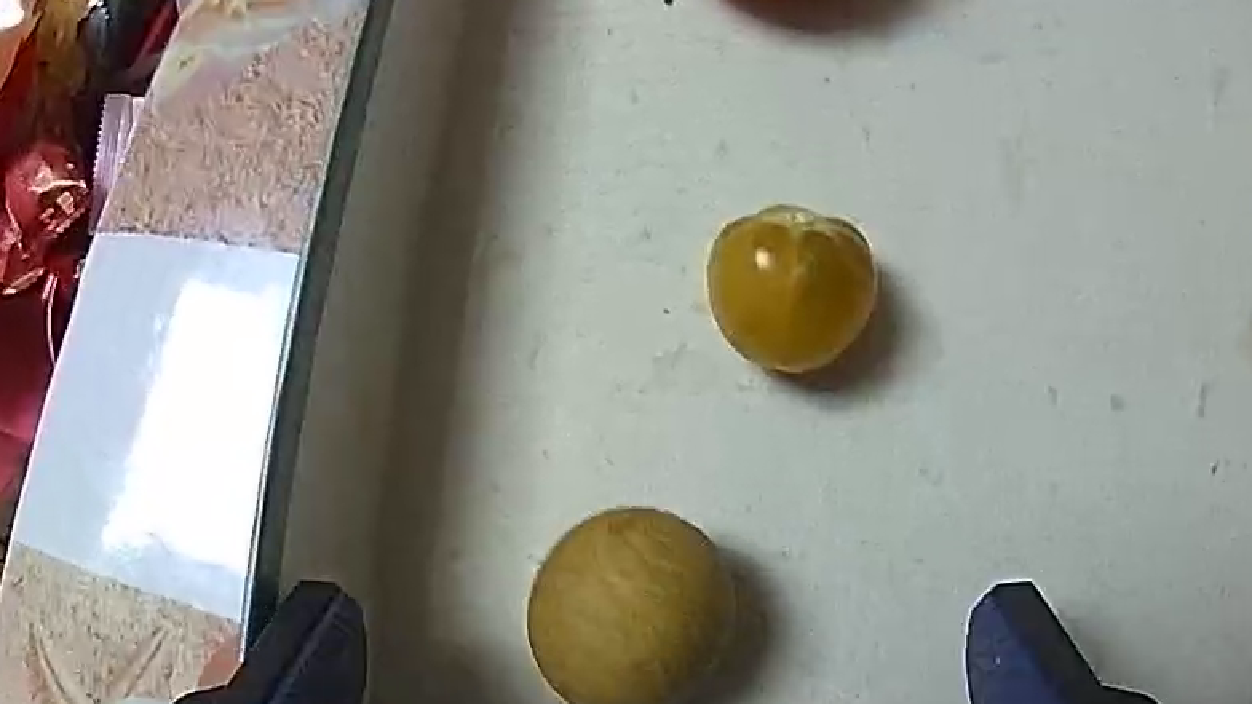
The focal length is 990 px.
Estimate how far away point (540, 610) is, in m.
0.116
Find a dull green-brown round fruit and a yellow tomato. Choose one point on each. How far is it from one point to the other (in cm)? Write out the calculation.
Dull green-brown round fruit: pixel (633, 601), depth ≈ 11.3 cm
Yellow tomato: pixel (792, 276), depth ≈ 12.4 cm
Offset in the image plane ≈ 4.3 cm
Depth offset = 12.4 - 11.3 = 1.1 cm
Total distance = √(offset in the image plane² + depth offset²) = √(4.3² + 1.1²) = 4.4 cm
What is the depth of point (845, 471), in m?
0.137
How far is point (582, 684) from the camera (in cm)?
11.4
